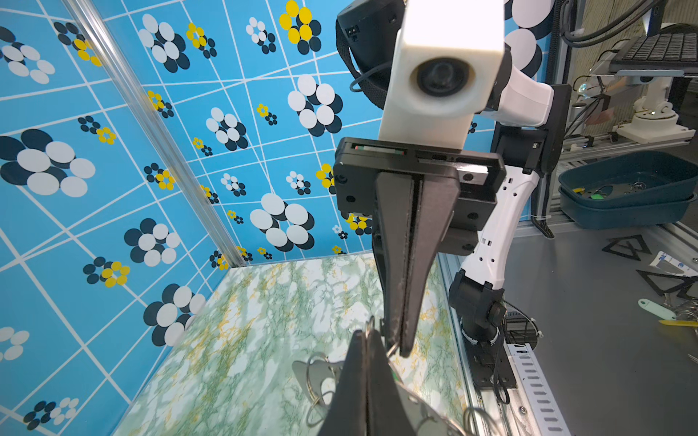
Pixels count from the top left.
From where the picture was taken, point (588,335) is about 45.2 cm away.
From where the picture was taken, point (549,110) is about 34.3 cm away.
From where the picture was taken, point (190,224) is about 76.3 cm away.
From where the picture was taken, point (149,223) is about 64.7 cm away.
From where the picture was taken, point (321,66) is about 57.7 cm away.
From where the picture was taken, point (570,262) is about 58.5 cm away.
